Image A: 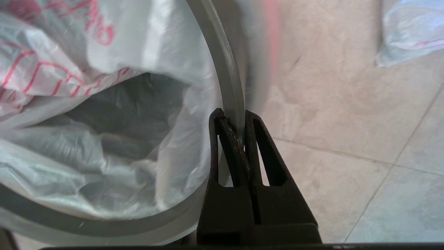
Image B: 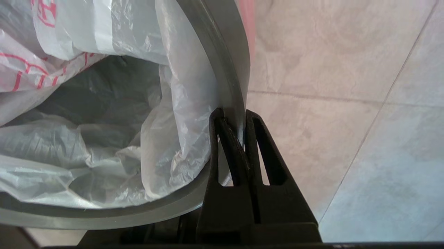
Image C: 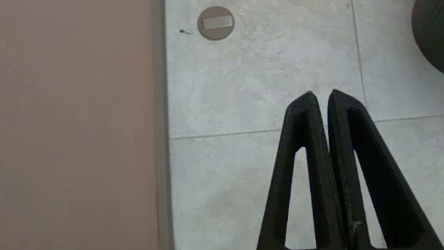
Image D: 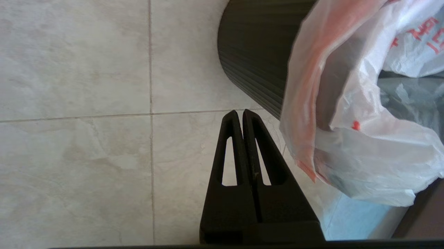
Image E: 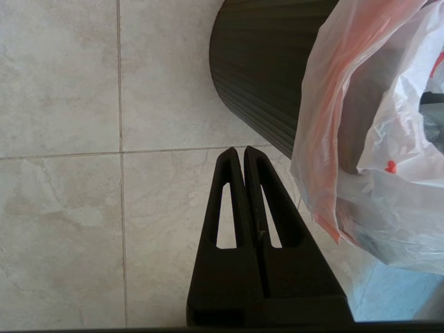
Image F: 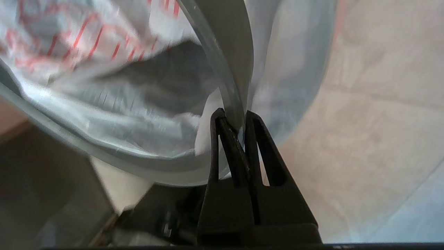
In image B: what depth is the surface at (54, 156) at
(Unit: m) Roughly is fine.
0.19m
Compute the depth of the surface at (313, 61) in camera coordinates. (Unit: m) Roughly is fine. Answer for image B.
0.36m
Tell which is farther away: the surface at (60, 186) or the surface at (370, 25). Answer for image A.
the surface at (370, 25)
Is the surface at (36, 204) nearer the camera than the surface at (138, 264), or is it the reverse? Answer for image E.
the surface at (36, 204)
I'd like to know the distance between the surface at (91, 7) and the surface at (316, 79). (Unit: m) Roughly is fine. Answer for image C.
0.35m
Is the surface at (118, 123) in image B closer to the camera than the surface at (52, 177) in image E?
yep
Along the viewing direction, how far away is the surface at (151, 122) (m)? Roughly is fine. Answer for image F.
0.22m
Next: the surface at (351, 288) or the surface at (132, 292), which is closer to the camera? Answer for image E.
the surface at (132, 292)
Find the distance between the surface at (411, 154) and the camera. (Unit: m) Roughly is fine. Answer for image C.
0.66m
